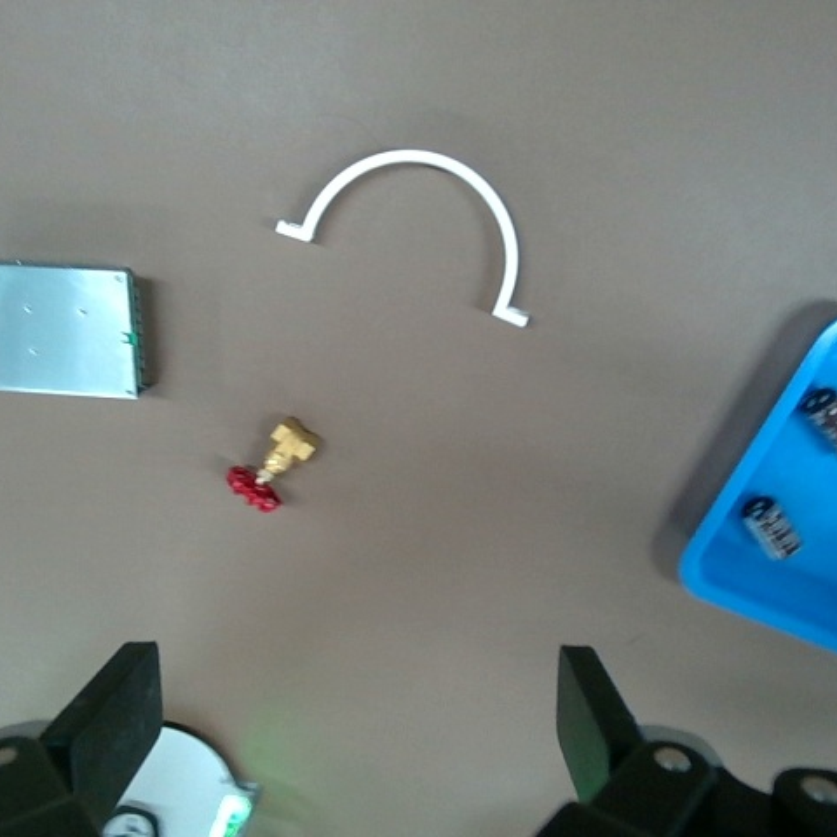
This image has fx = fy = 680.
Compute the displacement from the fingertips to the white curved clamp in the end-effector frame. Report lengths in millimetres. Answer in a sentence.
Reaching the white curved clamp means the fingers travel 1 millimeter to the right, 227 millimeters up and 344 millimeters forward.

